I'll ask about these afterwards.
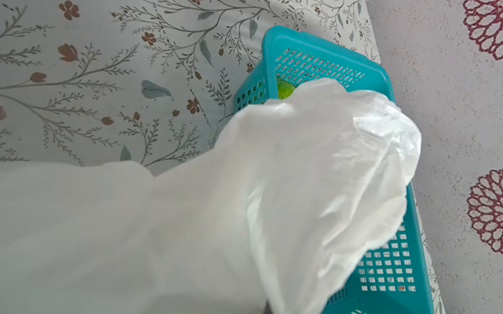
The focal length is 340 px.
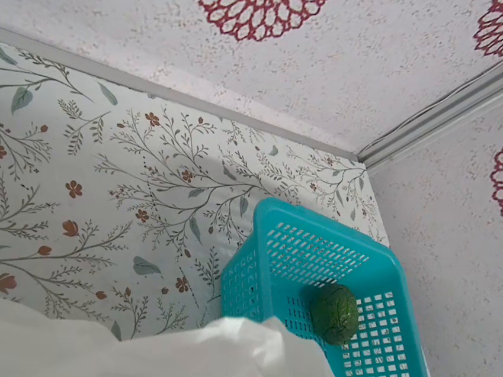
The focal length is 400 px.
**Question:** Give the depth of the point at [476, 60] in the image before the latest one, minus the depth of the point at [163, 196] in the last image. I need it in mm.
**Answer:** 180 mm

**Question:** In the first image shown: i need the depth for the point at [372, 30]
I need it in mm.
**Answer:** Roughly 671 mm

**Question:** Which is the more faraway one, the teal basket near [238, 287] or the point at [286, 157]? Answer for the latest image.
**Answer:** The point at [286, 157]

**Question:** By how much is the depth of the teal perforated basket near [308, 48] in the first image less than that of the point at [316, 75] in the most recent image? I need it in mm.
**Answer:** 257 mm

